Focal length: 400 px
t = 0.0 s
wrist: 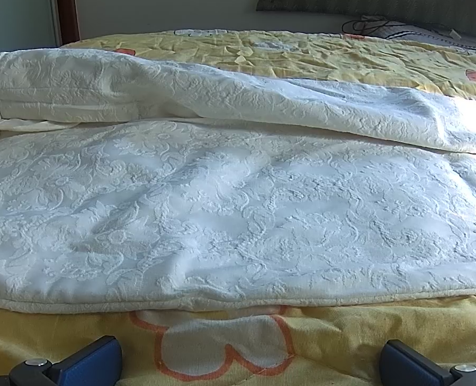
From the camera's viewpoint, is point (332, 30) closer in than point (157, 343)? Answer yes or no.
no
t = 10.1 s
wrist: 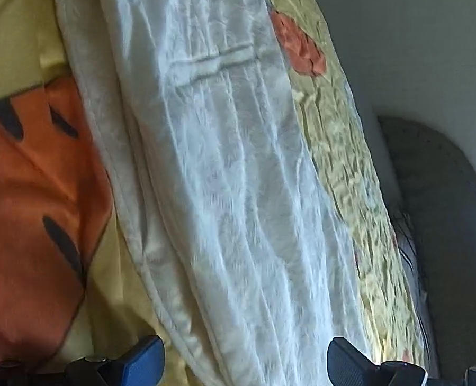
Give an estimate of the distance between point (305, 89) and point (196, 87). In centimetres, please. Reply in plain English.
About 27.5 cm, straight-line.
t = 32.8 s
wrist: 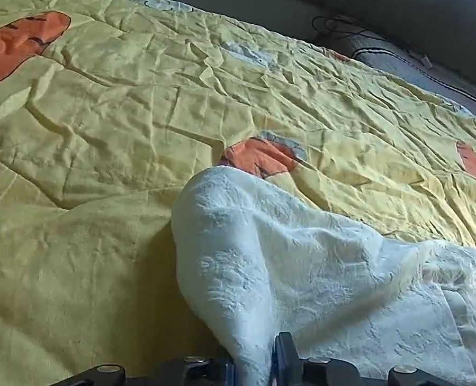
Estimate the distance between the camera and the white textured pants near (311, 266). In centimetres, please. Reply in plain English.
Depth: 17.4 cm.
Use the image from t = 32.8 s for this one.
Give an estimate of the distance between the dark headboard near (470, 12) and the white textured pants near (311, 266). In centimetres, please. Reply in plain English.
About 149.3 cm, straight-line.
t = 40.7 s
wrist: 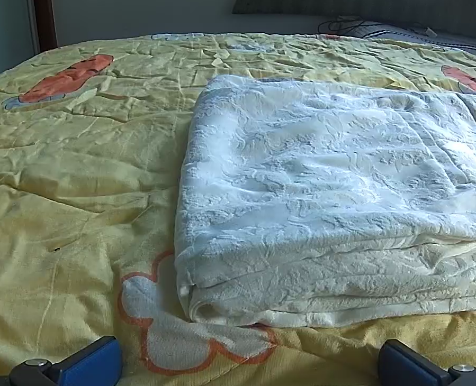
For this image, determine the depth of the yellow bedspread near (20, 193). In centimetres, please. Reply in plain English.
Maybe 23.6 cm.
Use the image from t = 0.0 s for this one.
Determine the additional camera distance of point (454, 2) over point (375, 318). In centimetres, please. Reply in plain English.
Estimated 110.7 cm.
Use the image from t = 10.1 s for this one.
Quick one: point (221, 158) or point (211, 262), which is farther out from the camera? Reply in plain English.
Looks like point (221, 158).
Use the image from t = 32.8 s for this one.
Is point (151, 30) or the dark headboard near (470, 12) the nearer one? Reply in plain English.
Point (151, 30) is nearer.
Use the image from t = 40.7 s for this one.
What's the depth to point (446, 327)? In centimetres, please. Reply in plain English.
Somewhere near 14.3 cm.
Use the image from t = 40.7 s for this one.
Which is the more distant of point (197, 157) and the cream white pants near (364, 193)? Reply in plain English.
Looks like point (197, 157).
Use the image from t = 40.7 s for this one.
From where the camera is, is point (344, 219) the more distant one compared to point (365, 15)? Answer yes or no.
no
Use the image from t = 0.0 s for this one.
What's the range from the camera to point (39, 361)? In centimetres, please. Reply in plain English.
Maybe 9.6 cm.
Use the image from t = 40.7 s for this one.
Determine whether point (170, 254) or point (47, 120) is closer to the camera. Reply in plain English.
Closer: point (170, 254)
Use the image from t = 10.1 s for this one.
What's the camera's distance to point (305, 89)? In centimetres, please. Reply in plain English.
Maybe 44.7 cm.
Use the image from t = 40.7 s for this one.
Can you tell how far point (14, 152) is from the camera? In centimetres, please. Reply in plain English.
It's 29.4 cm away.
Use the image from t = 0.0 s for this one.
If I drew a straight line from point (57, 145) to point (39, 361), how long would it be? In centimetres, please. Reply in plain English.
21.3 cm
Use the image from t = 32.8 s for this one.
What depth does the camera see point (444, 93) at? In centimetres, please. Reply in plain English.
94.5 cm, roughly.
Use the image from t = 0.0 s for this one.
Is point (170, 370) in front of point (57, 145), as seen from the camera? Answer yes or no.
yes
